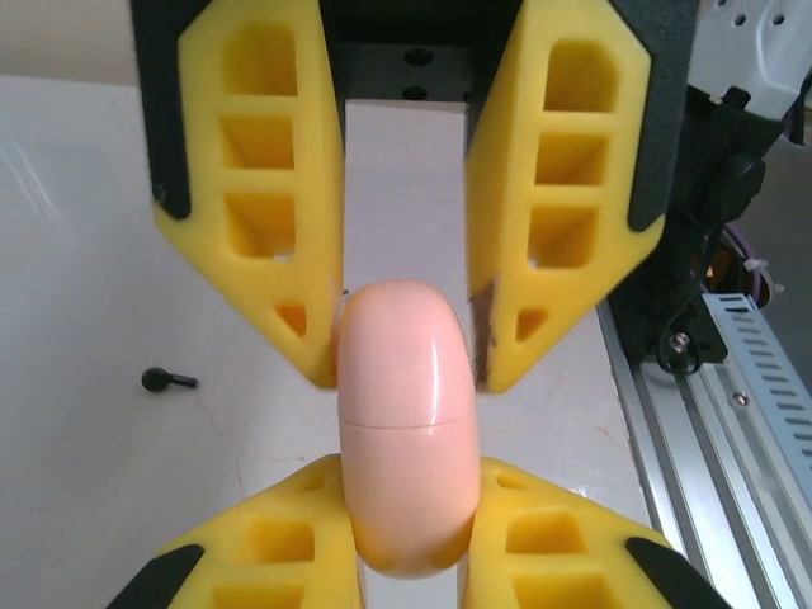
What gripper opening do I need for the shell at [406, 381]?
1.9 cm
What would the shell at [406, 381] measure tip to tip?
[A] 6.0 cm
[B] 2.9 cm
[C] 2.0 cm
[D] 4.2 cm
[D]
